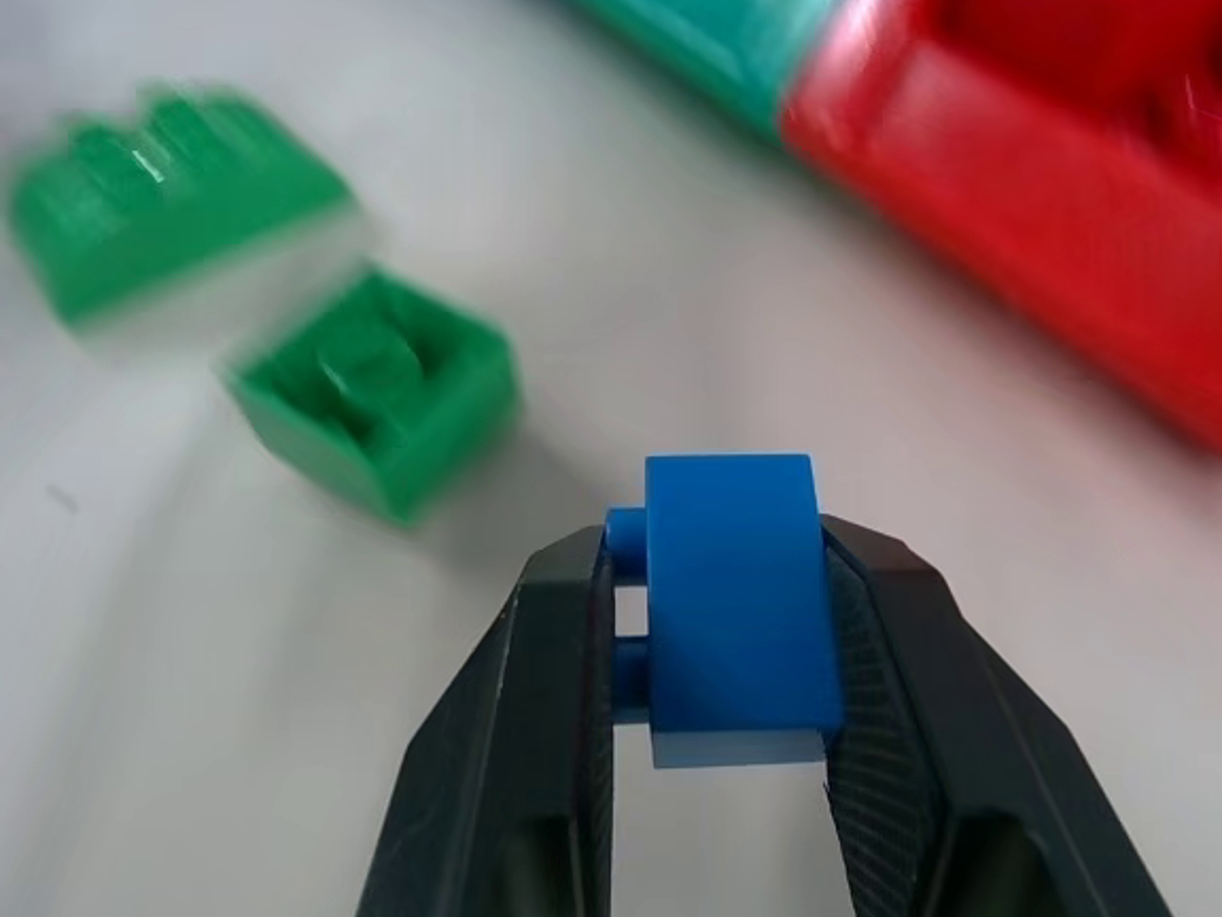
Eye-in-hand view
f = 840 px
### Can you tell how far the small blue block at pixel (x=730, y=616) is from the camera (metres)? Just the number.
0.083

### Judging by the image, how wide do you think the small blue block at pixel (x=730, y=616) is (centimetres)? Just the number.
1.8

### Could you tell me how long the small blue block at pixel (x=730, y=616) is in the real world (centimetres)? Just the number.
3.2

